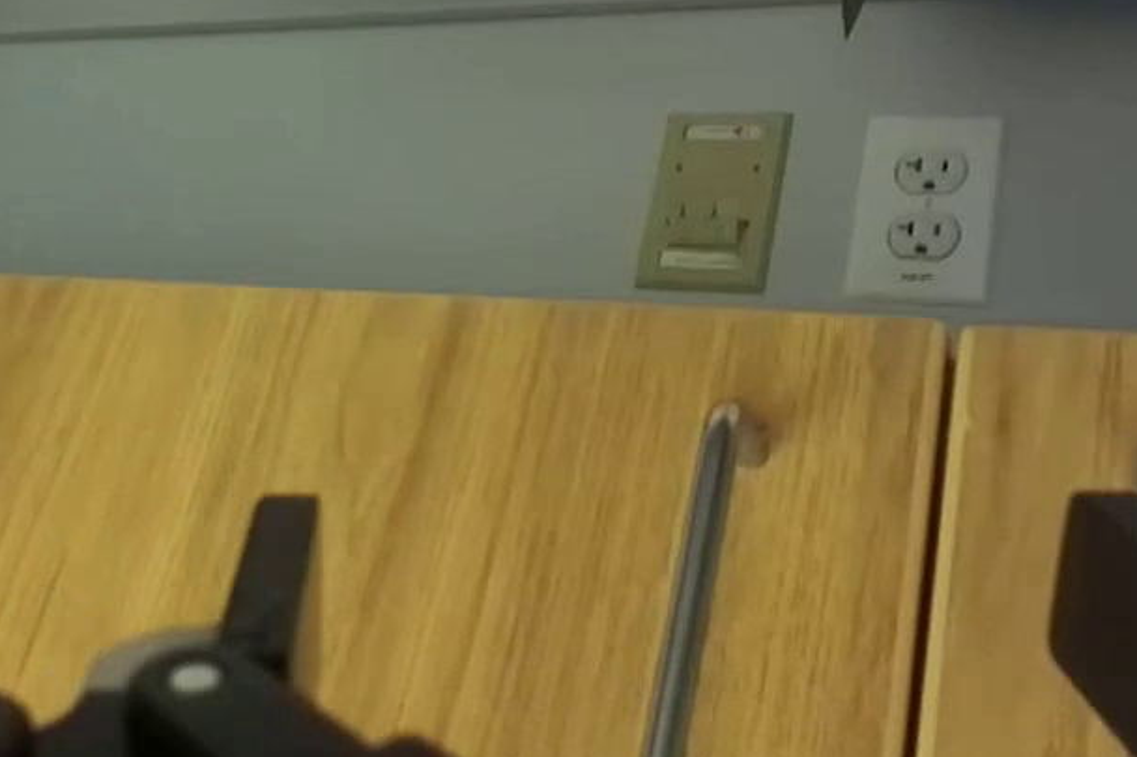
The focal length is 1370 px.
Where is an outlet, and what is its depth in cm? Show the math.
Pixel: (932, 159)
Edges: (857, 201), (991, 215)
Span in pixels = √((991 - 857)² + (215 - 201)²) = 135 px
Real span ≈ 6.7 cm
Depth = focal length · real span / span in pixels = 1370 · 6.7 / 135 = 68.0 cm
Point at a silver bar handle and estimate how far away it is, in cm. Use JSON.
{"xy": [734, 443], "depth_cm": 30.4}
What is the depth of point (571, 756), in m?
0.287
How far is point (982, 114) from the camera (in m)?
0.730
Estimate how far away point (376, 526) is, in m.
0.327
